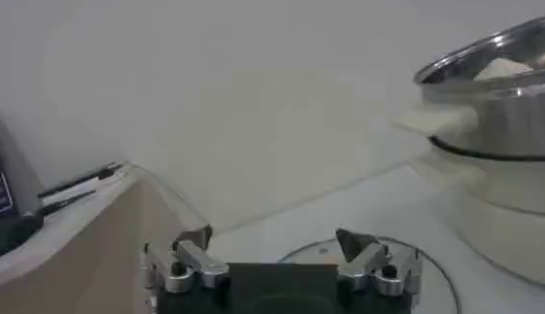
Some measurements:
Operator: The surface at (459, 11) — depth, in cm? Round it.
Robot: 61 centimeters
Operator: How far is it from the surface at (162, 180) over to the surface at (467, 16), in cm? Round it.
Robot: 70 centimeters
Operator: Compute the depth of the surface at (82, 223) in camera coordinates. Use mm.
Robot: 463 millimeters
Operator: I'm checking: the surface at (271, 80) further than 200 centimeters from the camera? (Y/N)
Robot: N
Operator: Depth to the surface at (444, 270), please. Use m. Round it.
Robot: 0.40 meters
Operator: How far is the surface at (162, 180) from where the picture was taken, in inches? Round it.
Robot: 28 inches
